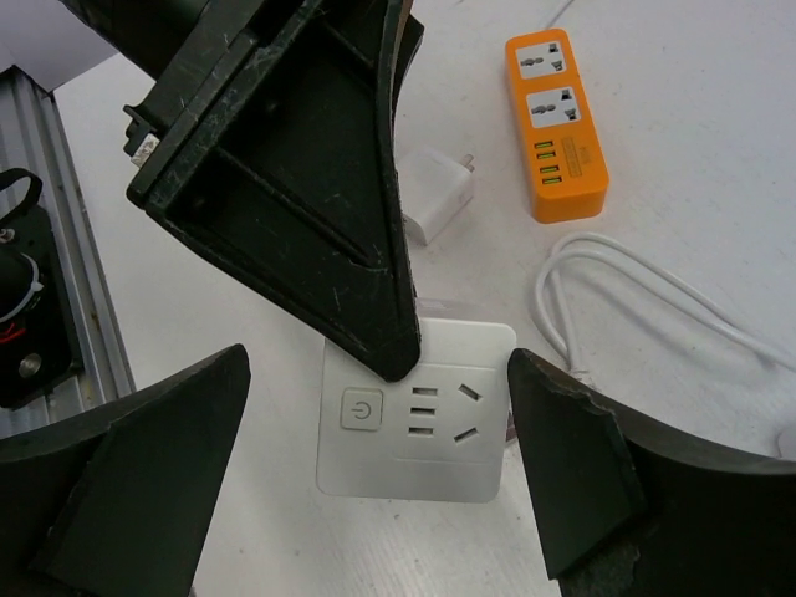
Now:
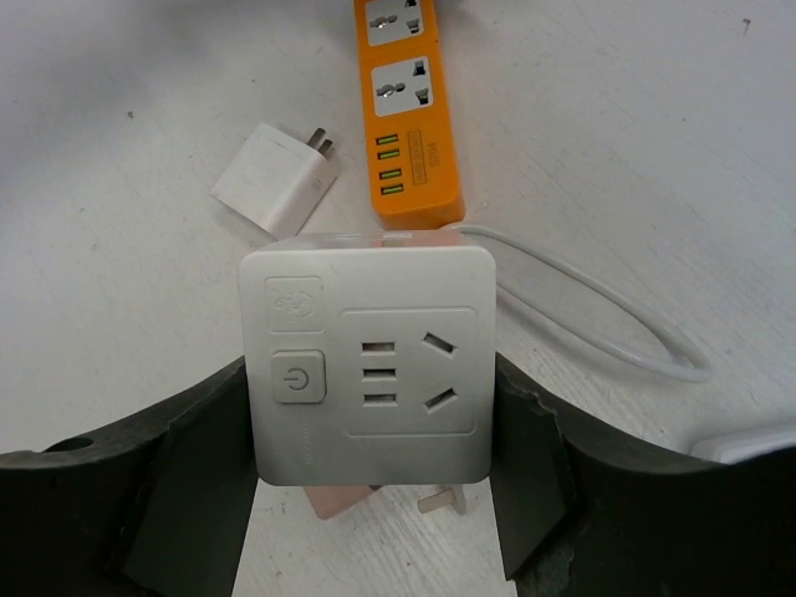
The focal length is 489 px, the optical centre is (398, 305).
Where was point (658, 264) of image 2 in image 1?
[752, 288]
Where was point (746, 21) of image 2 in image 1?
out of view
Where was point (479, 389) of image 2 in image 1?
moved
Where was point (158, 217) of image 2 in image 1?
hidden
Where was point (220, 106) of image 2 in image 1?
hidden
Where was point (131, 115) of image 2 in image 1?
hidden
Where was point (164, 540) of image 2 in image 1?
on the gripper
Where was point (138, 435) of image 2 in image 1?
on the gripper
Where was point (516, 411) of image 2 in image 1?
on the gripper
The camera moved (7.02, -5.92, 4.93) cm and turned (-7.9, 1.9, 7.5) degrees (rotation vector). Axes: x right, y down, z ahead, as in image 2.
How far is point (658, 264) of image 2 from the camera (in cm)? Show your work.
Same point in image 1: (752, 288)
Lens distortion: small
Without the rotation = (752, 288) rotated by (7.9, -1.9, -7.5) degrees = (725, 176)
Shift in y = 176 - 264 = -88 px
Pixels from centre = 176 - 305 = -129 px
Depth = (focal length · move down - pixels from centre · move ahead) / shift = (489 · (-5.92) - (-129) · 4.93) / (-88) = (-2894.88 - (-635.97)) / (-88) = -2258.91 / (-88) = 25.7 cm
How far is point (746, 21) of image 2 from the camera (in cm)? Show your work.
Same point in image 1: out of view, so can't triangulate
Depth by eye ≈ 27.3 cm
